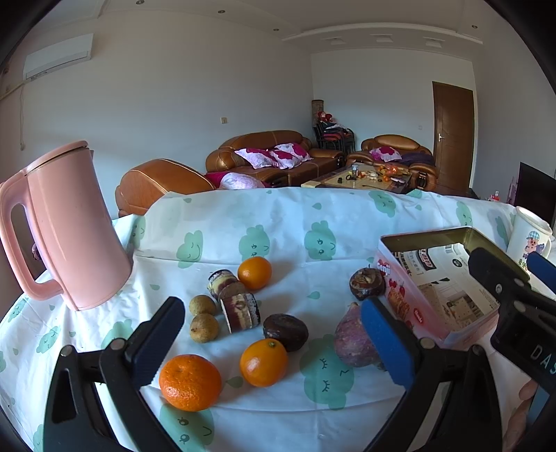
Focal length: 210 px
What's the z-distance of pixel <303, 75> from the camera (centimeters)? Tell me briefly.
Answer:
The camera is 346 centimeters from pixel <303, 75>.
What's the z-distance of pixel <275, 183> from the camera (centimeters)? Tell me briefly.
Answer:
It's 214 centimeters away.
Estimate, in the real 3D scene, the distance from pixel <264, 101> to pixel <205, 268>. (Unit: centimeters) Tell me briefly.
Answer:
I'd say 348 centimeters.
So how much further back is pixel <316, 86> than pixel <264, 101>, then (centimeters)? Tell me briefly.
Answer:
by 81 centimeters
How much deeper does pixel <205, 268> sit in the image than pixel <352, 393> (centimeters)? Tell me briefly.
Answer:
Something like 15 centimeters.
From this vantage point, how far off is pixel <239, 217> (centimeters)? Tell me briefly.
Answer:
It's about 32 centimeters away.
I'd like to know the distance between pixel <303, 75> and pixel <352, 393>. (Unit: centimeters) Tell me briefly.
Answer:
~487 centimeters
